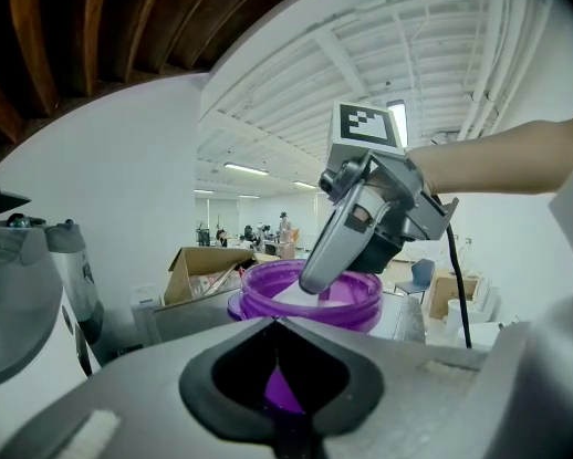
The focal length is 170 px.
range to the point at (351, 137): 5.0 inches
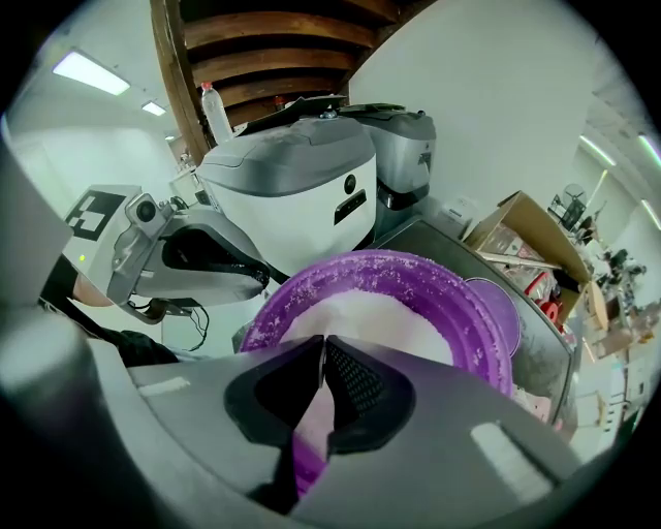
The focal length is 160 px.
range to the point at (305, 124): 10.7 inches
